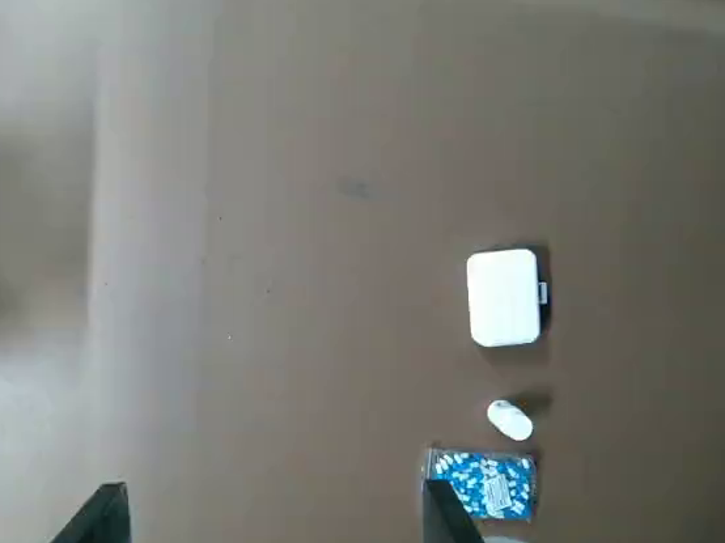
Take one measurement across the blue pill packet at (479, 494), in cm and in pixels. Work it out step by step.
Actual size ≈ 8.2 cm
Endpoints: (478, 518), (483, 453)
Size in pixels = √((483 - 478)² + (518 - 453)²) = 65 px
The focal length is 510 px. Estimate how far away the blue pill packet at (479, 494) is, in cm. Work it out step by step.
Depth = focal length · actual size / size in pixels = 510 · 8.2 / 65 = 64.3 cm
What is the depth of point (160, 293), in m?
0.60
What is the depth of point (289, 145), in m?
0.58
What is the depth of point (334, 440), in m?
0.62
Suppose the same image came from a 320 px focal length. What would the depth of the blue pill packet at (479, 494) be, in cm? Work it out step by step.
Depth = focal length · actual size / size in pixels = 320 · 8.2 / 65 = 40.4 cm
